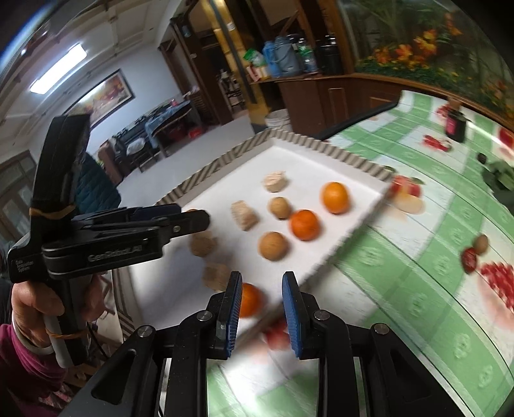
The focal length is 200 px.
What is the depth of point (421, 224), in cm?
16.5
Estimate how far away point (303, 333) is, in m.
0.070
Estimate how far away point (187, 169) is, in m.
2.429
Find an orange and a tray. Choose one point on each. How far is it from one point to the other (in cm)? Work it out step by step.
Orange: at (251, 300), depth ≈ 15.1 cm
Tray: at (353, 189), depth ≈ 22.3 cm
Difference in the image plane ≈ 16.3 cm
Depth difference = 22.3 - 15.1 = 7.2 cm
Straight-line distance = √(difference in the image plane² + depth difference²) = √(16.3² + 7.2²) = 17.8 cm
